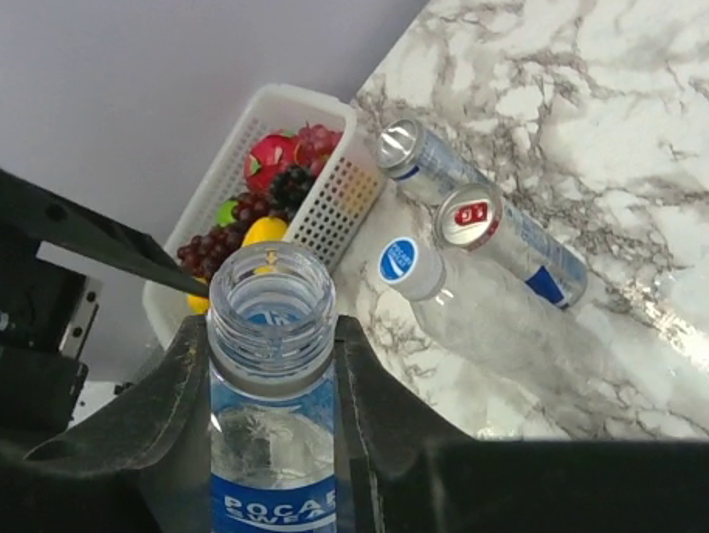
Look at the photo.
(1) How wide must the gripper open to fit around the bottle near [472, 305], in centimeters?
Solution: 5.7 cm
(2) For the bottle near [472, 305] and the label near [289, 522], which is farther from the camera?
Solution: the bottle
